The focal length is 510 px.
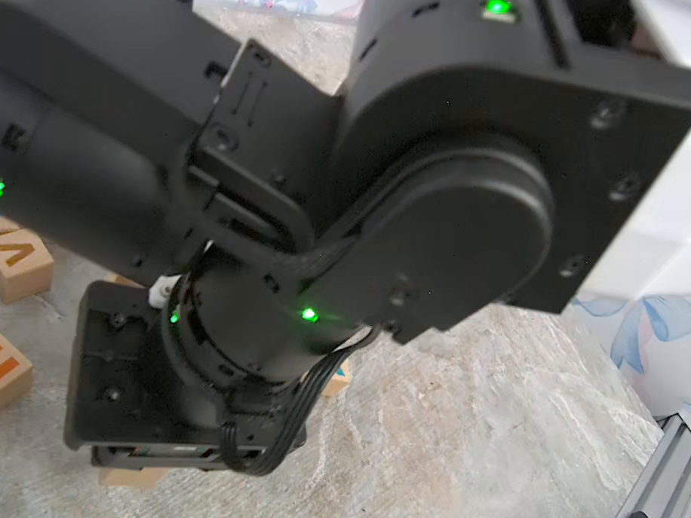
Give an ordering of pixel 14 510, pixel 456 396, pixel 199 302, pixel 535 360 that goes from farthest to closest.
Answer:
pixel 535 360
pixel 456 396
pixel 14 510
pixel 199 302

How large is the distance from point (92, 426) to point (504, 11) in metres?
0.188

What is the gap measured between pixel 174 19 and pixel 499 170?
9.1 centimetres

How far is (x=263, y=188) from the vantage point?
121 millimetres

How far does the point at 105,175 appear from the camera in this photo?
0.125m

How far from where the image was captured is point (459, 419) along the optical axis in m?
0.480

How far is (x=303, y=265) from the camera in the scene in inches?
4.99

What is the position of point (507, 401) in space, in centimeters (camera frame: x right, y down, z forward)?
(17.2, 14.2, 52.6)

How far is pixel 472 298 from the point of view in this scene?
114mm

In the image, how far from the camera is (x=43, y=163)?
0.121 metres

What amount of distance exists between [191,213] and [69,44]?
42mm

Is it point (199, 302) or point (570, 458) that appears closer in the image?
point (199, 302)

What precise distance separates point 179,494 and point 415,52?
315 mm

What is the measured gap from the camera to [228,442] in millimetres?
204

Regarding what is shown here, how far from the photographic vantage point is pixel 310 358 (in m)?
0.165

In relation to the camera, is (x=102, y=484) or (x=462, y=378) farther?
(x=462, y=378)

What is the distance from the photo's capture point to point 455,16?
10.1 cm

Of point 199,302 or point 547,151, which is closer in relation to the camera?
point 547,151

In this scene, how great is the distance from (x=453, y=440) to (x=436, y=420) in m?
0.023

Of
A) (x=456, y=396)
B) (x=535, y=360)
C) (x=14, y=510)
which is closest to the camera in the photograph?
(x=14, y=510)

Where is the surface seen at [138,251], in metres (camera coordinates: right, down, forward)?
(-0.054, -0.002, 0.135)

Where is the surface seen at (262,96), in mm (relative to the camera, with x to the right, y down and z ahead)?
(-22, -40, 137)

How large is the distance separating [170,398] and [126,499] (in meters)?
0.150
